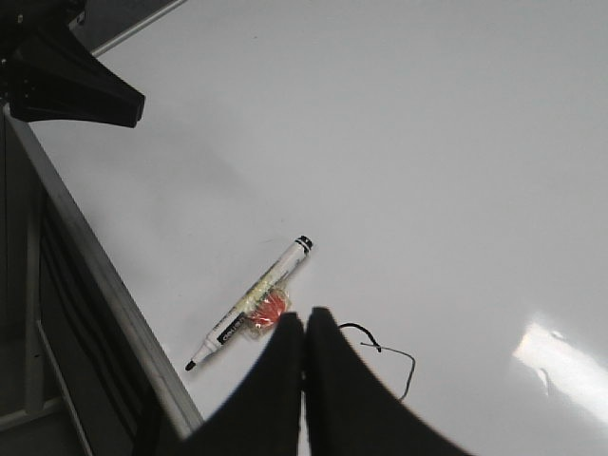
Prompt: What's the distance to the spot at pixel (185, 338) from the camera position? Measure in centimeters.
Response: 38.5 centimeters.

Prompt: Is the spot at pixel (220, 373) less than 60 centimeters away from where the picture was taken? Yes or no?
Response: Yes.

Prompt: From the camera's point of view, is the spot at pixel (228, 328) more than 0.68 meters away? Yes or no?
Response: No.

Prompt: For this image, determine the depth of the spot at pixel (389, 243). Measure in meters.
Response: 0.393 meters.

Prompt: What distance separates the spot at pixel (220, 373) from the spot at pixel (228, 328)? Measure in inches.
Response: 1.4 inches.

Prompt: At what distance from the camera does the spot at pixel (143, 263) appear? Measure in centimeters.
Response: 43.9 centimeters.

